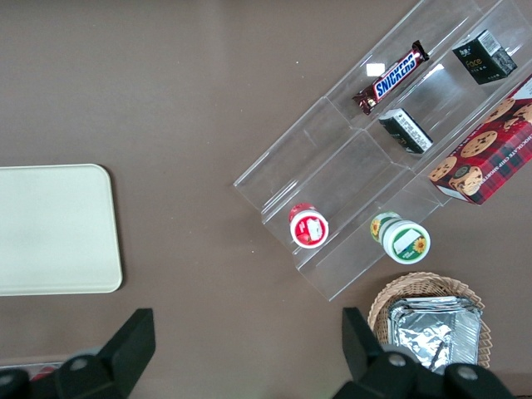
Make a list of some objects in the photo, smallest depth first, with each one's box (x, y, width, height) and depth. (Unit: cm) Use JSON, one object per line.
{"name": "white green-lidded container", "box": [372, 212, 59, 52], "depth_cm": 38.1}
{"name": "red white yogurt cup", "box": [288, 203, 41, 46], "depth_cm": 42.0}
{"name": "chocolate bar", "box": [379, 108, 54, 46], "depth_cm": 45.7}
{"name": "chocolate bar", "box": [352, 41, 77, 74], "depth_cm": 50.1}
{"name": "clear plastic organizer", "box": [234, 0, 298, 299], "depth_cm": 60.1}
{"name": "round wicker basket", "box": [368, 273, 124, 95], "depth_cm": 62.6}

